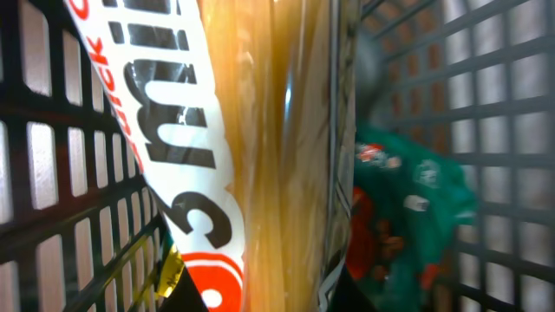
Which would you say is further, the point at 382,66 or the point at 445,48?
the point at 382,66

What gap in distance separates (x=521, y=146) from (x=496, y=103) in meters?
0.033

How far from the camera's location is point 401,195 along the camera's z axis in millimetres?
193

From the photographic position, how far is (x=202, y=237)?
0.061 meters

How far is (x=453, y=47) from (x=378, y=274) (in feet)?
0.598

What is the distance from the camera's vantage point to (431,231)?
0.630ft

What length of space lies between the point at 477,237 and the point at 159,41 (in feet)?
0.804

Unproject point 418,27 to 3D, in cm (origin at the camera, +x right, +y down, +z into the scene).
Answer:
(12.4, -11.0, 24.1)

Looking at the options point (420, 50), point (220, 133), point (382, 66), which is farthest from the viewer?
point (382, 66)

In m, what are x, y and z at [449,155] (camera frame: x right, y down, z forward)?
(0.138, 0.001, 0.220)

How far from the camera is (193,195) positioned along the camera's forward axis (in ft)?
0.193

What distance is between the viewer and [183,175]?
0.189 ft

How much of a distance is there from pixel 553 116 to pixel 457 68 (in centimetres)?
7.2

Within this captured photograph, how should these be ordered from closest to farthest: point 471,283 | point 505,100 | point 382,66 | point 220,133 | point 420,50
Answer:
point 220,133, point 505,100, point 471,283, point 420,50, point 382,66

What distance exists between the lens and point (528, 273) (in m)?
0.180

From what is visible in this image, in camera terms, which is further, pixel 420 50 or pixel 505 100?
pixel 420 50

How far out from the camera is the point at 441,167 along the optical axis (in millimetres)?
203

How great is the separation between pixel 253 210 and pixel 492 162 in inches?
8.06

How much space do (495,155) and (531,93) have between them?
43 millimetres

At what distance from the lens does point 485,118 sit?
0.647ft

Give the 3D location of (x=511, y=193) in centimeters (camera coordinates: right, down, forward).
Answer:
(15.6, 2.6, 18.4)

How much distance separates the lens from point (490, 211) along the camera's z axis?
0.643 ft

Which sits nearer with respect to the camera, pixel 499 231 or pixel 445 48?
pixel 499 231
